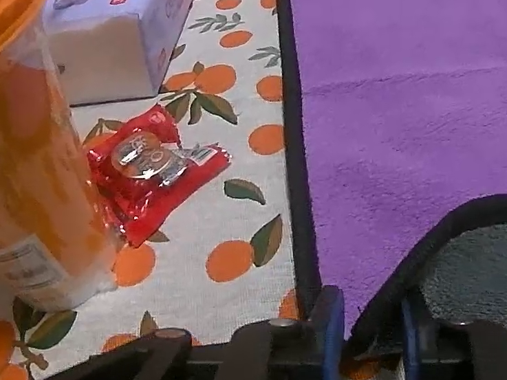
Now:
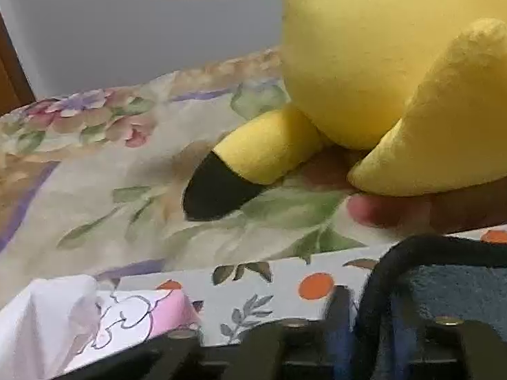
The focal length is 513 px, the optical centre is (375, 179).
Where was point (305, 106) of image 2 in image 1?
out of view
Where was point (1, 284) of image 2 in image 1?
out of view
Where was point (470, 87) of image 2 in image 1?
out of view
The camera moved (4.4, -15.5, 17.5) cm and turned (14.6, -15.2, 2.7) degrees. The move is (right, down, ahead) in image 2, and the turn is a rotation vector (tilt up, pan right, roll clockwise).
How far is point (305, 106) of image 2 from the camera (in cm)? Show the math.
In image 1: out of view, so can't triangulate
Depth ≈ 37.7 cm
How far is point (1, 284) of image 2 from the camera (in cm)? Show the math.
In image 1: out of view, so can't triangulate
Depth ≈ 35.1 cm
